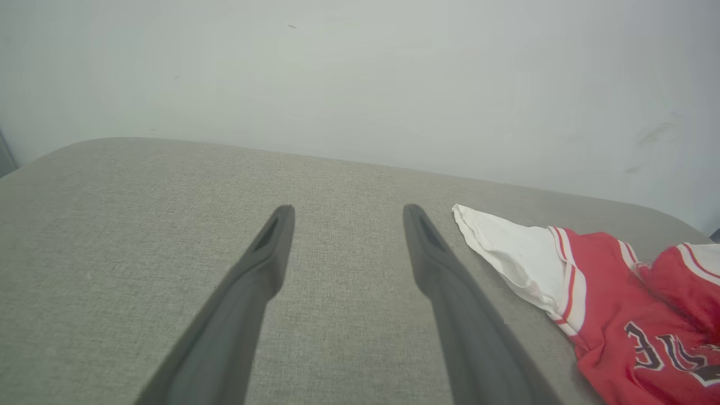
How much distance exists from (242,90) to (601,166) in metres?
0.85

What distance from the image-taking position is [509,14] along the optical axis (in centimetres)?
47.7

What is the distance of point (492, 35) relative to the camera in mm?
494

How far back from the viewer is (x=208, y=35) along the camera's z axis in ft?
1.55

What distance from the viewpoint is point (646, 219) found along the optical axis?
0.45 meters

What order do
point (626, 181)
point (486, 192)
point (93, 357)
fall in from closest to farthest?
point (93, 357) < point (486, 192) < point (626, 181)

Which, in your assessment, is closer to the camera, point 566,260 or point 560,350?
point 560,350

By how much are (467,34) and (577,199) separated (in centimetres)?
34.6

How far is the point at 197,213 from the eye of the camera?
26.5cm

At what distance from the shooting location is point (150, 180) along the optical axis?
0.983 feet

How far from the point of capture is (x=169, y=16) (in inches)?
17.77

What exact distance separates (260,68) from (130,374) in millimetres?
490

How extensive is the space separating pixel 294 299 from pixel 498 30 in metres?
0.56

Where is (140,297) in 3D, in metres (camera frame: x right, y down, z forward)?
(-0.151, 0.072, 0.187)

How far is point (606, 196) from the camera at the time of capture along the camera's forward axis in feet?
2.35

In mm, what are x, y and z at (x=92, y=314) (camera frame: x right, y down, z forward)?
(-174, 79, 172)

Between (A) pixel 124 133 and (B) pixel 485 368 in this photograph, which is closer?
(B) pixel 485 368

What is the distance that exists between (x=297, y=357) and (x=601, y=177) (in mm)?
844

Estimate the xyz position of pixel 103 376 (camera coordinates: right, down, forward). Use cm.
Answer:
(-14.4, 10.3, 14.6)

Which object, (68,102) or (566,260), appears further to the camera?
(68,102)

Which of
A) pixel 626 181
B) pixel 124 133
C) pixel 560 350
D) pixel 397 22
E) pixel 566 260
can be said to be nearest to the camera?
pixel 560 350

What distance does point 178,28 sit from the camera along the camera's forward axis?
463mm

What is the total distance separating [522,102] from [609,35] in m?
0.19
